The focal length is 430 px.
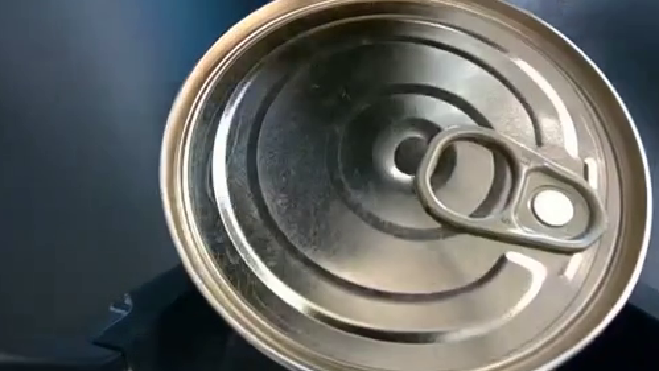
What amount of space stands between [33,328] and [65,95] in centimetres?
8.5

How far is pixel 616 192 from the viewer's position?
0.267 feet

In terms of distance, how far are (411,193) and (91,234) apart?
11.5 cm

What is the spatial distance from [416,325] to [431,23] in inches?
2.54

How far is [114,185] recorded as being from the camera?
154mm

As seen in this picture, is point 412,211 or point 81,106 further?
point 81,106

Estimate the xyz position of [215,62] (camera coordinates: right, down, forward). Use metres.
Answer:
(-0.023, -0.025, 0.089)

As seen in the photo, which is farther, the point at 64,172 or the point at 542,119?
the point at 64,172

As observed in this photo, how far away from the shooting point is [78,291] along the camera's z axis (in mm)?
139

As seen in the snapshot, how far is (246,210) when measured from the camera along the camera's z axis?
83 mm

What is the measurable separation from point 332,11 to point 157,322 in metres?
0.07

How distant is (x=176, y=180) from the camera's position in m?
0.08

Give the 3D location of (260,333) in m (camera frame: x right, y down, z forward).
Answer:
(-0.011, 0.024, 0.071)

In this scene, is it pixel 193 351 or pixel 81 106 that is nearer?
pixel 193 351

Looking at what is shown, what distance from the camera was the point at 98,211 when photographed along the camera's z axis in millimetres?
150

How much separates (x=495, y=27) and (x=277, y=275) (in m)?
0.07

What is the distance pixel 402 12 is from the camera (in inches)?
3.76

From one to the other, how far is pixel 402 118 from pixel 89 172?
0.394 ft

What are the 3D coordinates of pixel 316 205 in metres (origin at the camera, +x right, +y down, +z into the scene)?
(-0.002, 0.004, 0.085)

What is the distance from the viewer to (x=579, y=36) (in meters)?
0.20

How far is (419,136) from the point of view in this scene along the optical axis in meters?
0.09
